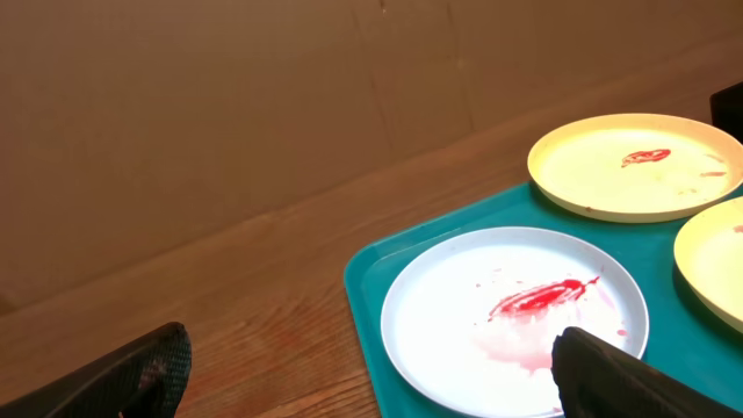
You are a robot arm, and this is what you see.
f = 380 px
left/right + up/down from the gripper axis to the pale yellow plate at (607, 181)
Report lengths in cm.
Shift 24.8 cm right and 7.3 cm down.
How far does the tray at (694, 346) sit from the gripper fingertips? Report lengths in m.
About 0.254 m from the tray at (694, 346).
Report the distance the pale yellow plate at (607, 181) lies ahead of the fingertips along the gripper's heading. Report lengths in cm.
29.8 cm.
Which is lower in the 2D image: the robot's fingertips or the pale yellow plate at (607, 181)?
The robot's fingertips are lower in the 2D image.
